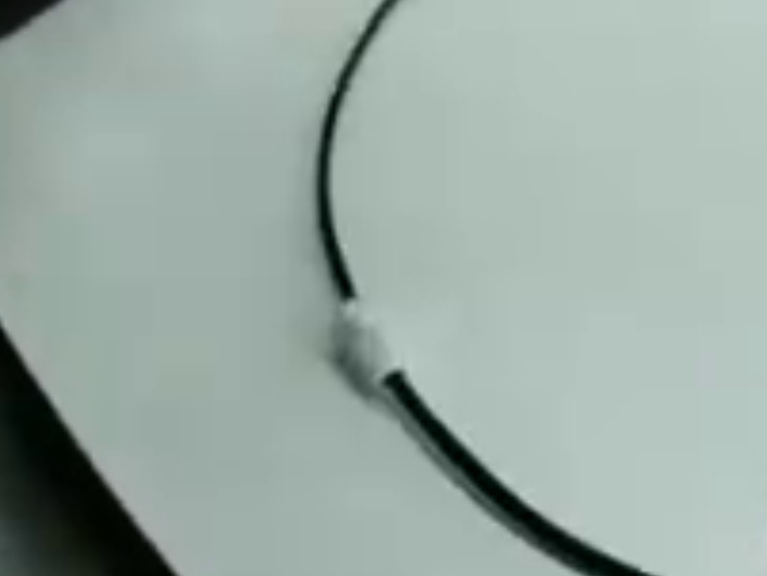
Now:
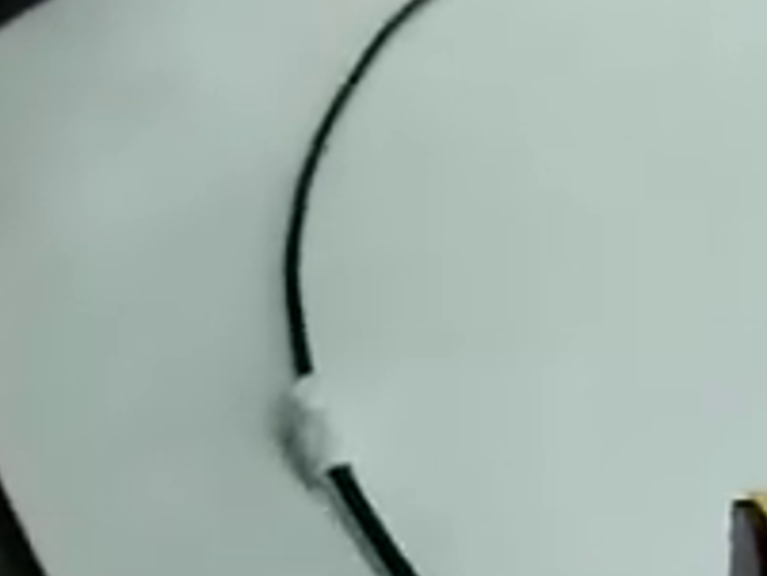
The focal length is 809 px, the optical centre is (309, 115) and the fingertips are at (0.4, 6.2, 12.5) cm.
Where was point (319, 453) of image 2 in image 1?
[373, 363]
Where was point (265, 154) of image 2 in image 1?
[286, 118]
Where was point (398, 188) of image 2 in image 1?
[413, 136]
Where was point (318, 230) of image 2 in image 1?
[344, 178]
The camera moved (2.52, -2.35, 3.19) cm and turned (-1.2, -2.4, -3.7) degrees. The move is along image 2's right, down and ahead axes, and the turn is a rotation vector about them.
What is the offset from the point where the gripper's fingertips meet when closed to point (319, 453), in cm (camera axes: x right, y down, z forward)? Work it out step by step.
In image 1: (373, 363)
Lens distortion: too large to triangulate
Depth by eye ≈ 24.1 cm
Right of the camera ≈ 0.3 cm
Down from the camera ≈ 10.7 cm
Offset = (right, down, depth) - fingertips = (0.3, 10.7, 24.1) - (0.4, 6.2, 12.5) = (-0.1, 4.5, 11.6) cm
Between the fingers? no
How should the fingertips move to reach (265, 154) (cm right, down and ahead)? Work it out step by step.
In image 1: (286, 118)
Lens distortion: small
Without the rotation = (286, 118) rotated by (1.2, 2.4, 3.7) degrees = (320, 101)
Disparity in x = 320 - 265 = 55 px
Pixels from centre = 320 - 309 = 11 px
Depth = (focal length * move right - pixels from centre * move ahead) / disparity = (809 * 2.52 - 11 * 3.19) / 55 = (2038.68 - 35.09) / 55 = 2003.59 / 55 = 36.4 cm
Right of the camera = (x - centre x) * depth / focal length = (265 - 309) * 36.4 / 809 = -2.0 cm
Down from the camera = (y - centre y) * depth / focal length = (154 - 115) * 36.4 / 809 = 1.8 cm
Offset = (right, down, depth) - fingertips = (-2.0, 1.8, 36.4) - (0.4, 6.2, 12.5) = (-2.4, -4.4, 23.9) cm
Between the fingers? no
